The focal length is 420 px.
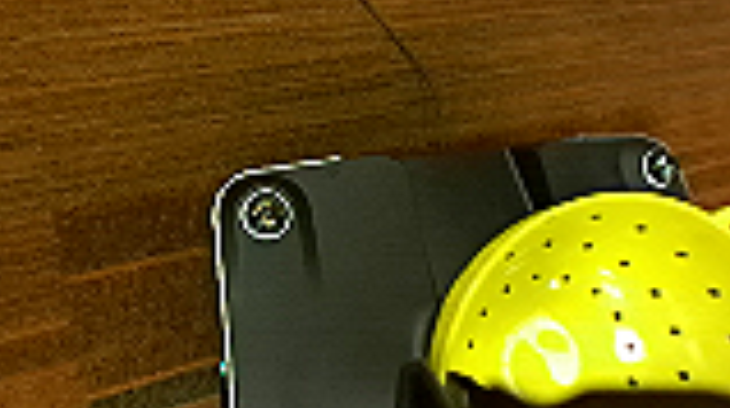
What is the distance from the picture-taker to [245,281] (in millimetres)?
434

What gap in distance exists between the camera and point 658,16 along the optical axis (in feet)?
3.197

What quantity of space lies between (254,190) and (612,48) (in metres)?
0.888

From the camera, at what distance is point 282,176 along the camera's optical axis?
0.467m

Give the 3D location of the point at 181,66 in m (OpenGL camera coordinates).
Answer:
(-0.327, 0.246, -0.735)

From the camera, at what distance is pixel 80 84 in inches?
27.90

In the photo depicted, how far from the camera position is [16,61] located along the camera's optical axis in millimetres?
722

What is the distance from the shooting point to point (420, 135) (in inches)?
29.76

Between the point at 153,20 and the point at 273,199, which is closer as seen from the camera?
the point at 273,199

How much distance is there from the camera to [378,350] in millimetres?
446

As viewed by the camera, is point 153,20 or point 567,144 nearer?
point 567,144

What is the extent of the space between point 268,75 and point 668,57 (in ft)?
2.908

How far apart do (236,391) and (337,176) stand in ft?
0.820

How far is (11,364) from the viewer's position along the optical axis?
2.111 feet

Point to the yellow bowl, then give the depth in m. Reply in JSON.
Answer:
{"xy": [594, 295], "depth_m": 0.168}

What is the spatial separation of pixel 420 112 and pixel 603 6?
0.513 metres

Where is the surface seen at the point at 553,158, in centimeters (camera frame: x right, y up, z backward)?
(26.0, 6.4, -58.0)

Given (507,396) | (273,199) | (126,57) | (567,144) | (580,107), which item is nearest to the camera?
(507,396)
